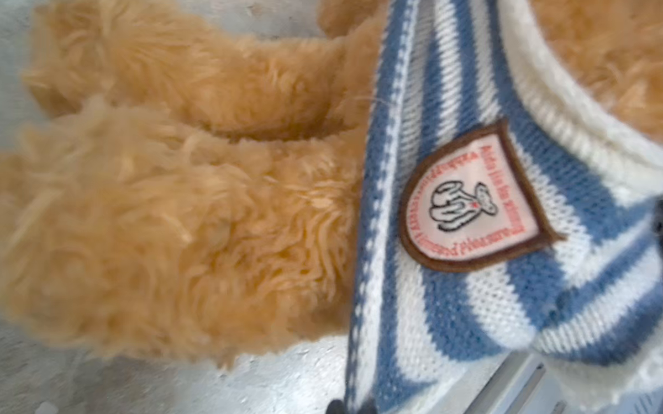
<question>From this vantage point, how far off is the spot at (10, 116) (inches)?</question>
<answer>6.0</answer>
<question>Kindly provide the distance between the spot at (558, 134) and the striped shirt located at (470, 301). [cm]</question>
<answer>4.2</answer>
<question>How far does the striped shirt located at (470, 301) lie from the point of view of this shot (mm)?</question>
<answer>85</answer>
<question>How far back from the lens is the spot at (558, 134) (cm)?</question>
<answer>8.3</answer>
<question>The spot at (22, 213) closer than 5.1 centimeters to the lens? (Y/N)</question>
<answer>N</answer>
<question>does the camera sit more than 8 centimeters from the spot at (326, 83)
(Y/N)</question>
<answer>Y</answer>
